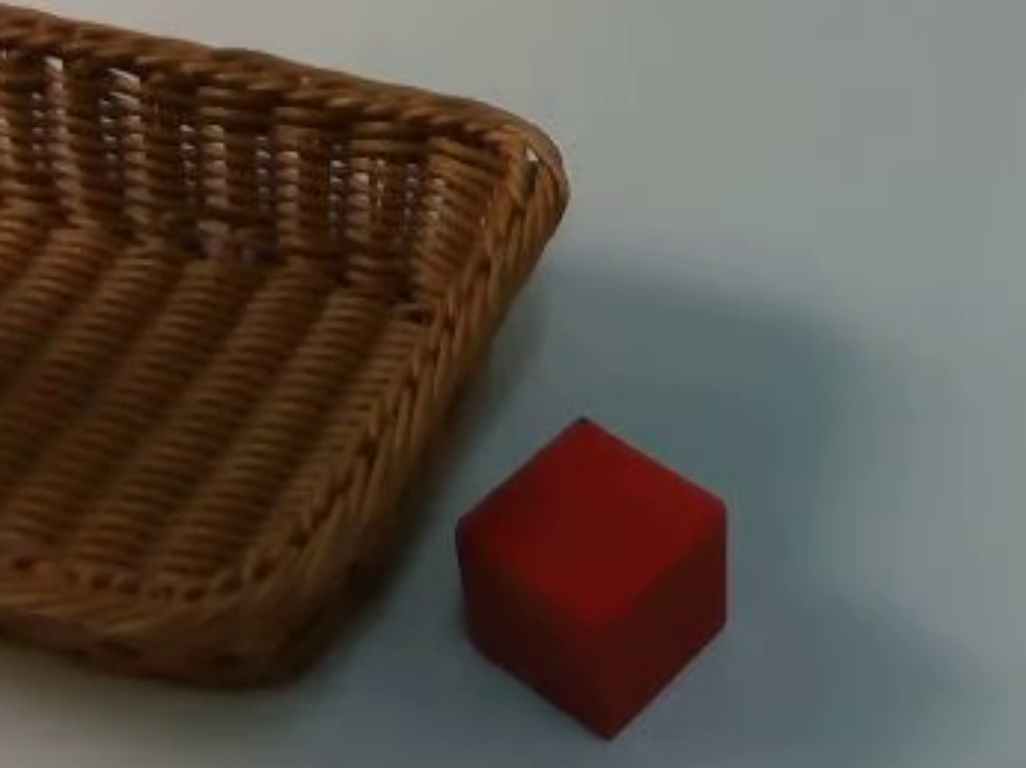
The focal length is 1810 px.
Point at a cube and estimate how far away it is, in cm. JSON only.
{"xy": [596, 576], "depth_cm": 43.1}
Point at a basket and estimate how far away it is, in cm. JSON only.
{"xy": [129, 352], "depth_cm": 54.0}
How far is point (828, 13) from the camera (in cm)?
66.9
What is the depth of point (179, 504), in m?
0.498
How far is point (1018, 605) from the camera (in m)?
0.483
